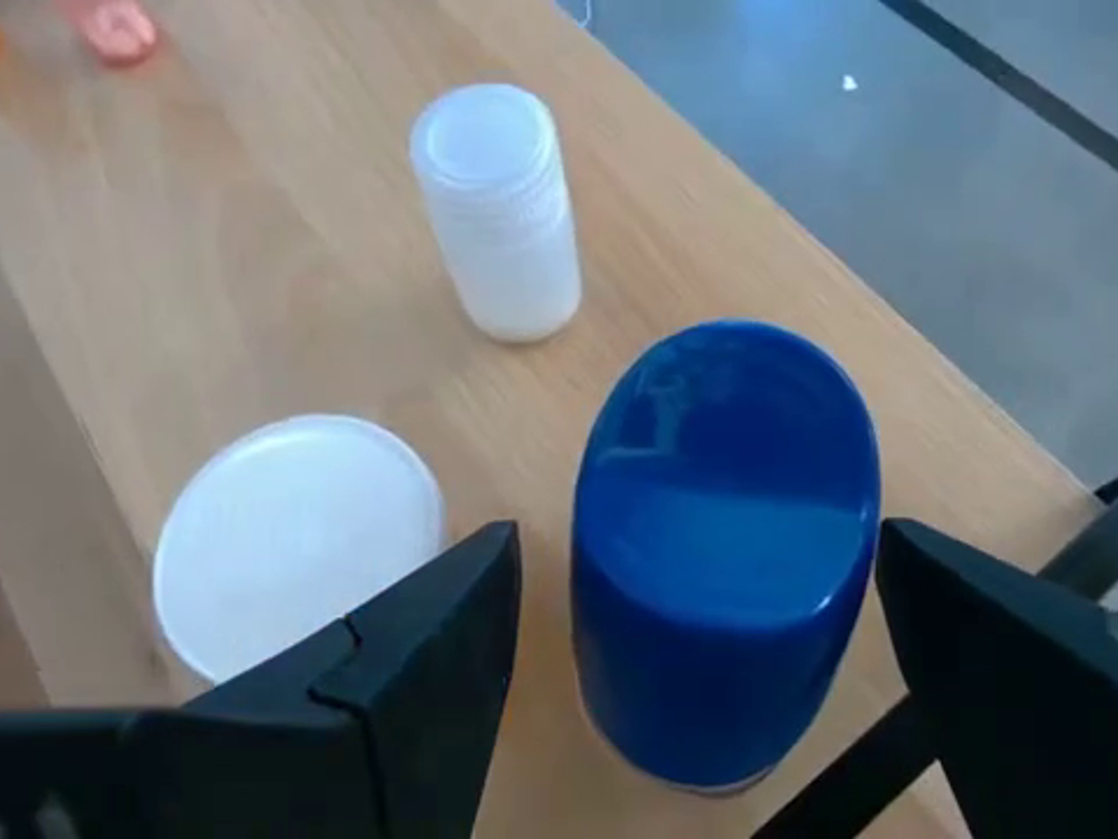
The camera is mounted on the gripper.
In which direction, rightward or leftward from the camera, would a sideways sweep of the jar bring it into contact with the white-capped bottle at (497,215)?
leftward

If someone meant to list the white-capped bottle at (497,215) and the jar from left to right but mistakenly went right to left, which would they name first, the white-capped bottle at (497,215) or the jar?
the jar

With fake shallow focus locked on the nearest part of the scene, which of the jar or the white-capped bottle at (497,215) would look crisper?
the jar

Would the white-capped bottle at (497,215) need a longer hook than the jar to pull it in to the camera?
yes

